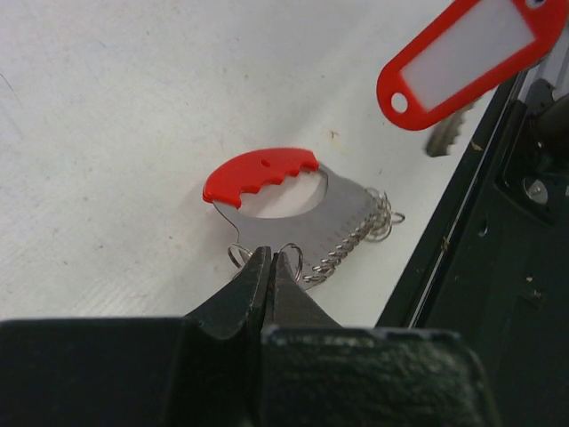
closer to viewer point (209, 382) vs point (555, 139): point (209, 382)
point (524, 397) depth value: 0.249 m
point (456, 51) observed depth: 0.087 m
